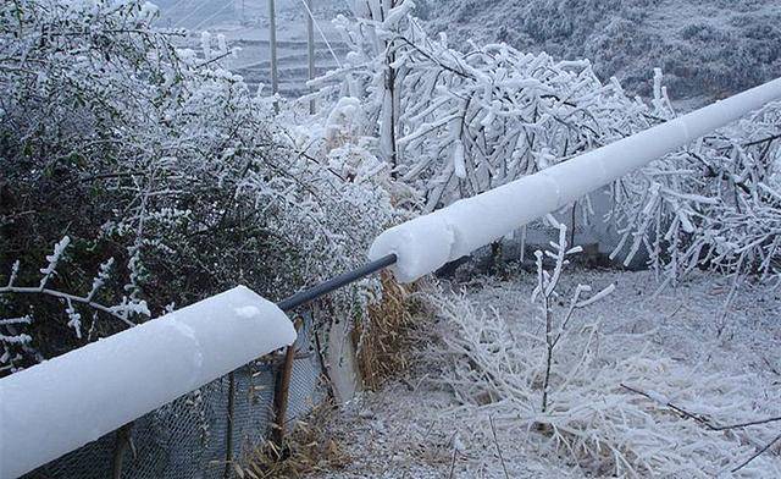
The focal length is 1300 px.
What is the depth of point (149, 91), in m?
3.384
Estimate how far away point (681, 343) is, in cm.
487.6
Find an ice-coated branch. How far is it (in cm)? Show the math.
Position in the image: (53, 260)
Edge pixels: (39, 288), (66, 236)
Size in the image = sqrt((66 - 39)^2 + (288 - 236)^2) = 59 px
Actual size: about 11.7 cm
Distance from the camera = focal length * actual size / size in the image = 1300 * 11.7 / 59 = 257.8 cm
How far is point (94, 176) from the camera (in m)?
3.106
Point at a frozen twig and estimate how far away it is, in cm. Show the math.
Position in the image: (699, 417)
Edge pixels: (621, 386), (780, 420)
Size in the image = sqrt((780 - 621)^2 + (420 - 386)^2) = 163 px
Actual size: about 46.1 cm
Distance from the camera = focal length * actual size / size in the image = 1300 * 46.1 / 163 = 367.7 cm
